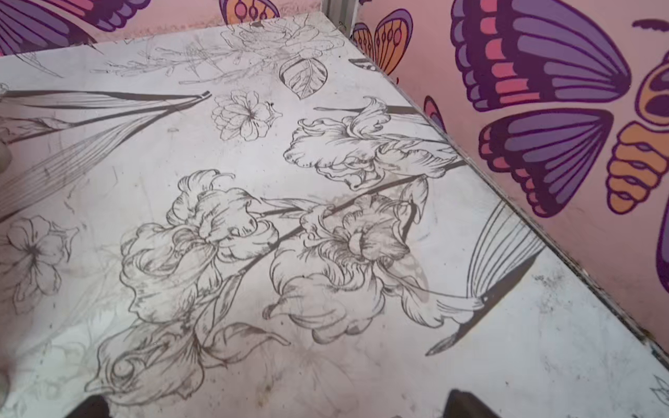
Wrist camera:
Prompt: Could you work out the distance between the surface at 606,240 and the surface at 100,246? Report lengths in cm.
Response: About 32.2 cm.

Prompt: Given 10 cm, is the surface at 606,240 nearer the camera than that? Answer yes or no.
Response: No

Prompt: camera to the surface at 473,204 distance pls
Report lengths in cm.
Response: I'd say 25.4 cm.

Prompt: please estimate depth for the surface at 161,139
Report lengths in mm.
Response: 250 mm.

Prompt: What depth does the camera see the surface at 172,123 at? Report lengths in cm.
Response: About 26.3 cm.

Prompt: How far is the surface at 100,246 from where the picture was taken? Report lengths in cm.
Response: Somewhere near 18.7 cm.

